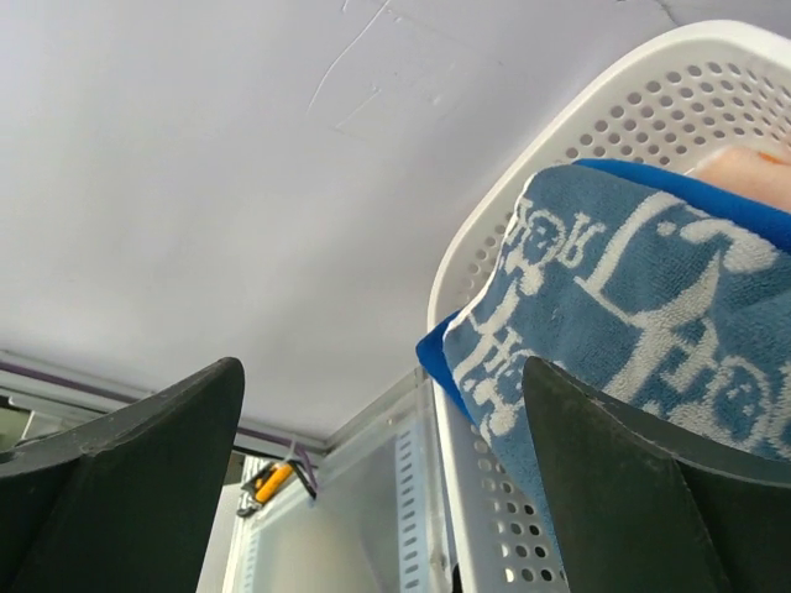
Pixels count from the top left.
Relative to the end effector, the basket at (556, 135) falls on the right.
